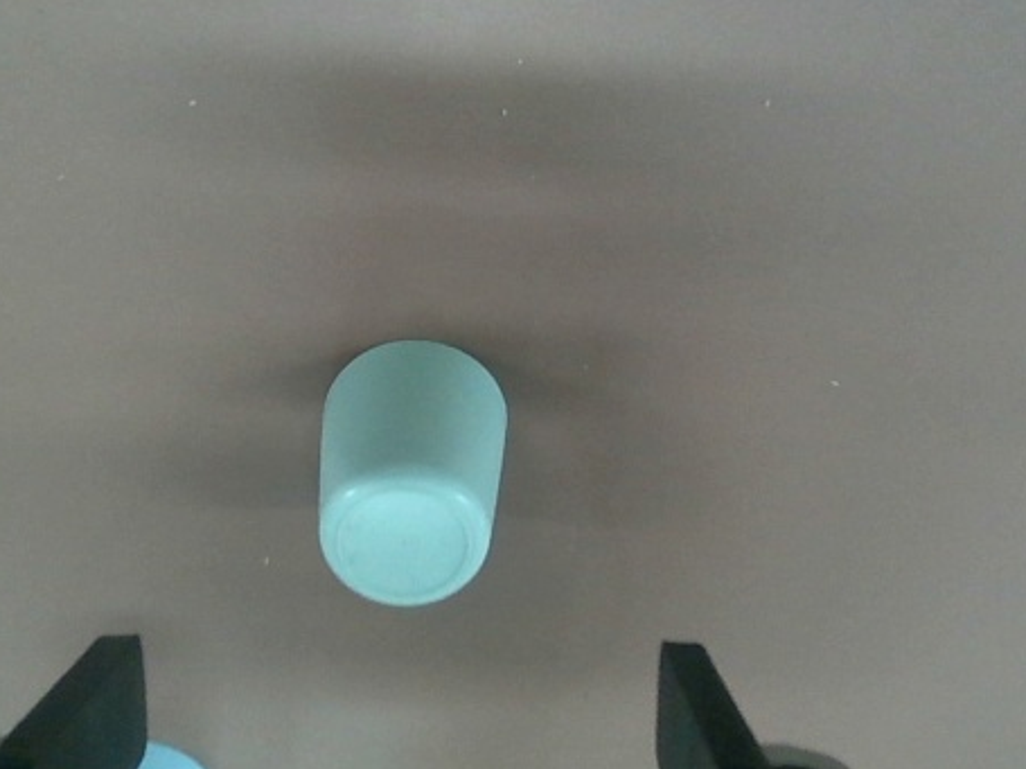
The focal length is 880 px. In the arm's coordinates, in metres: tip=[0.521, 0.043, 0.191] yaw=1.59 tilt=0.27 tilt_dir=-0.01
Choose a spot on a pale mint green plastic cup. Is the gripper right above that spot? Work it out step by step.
Pale mint green plastic cup: pixel (413, 418)
Spot straight below the gripper: (438, 312)
Gap right in the picture ≈ -0.007 m
Gap up in the picture ≈ -0.021 m
Picture right, in the arm's axes = (cos(yaw), sin(yaw)) = (cos(1.59), sin(1.59)) = (-0.019, 1.000)
Picture up, in the arm's axes = (-sin(yaw), cos(yaw)) = (-1.000, -0.019)
Move = gap right · picture right + gap up · picture up = -0.007 · (-0.019, 1.000) + (-0.021) · (-1.000, -0.019) = (0.021, -0.007) m
Target = tip + move = (0.521, 0.043) + (0.021, -0.007) = (0.542, 0.036) m
Length of the move = √(0.021² + (-0.007)²) = 0.022 m
Lined up (within 0.02 m)? 0.022 ≥ 0.02, so no
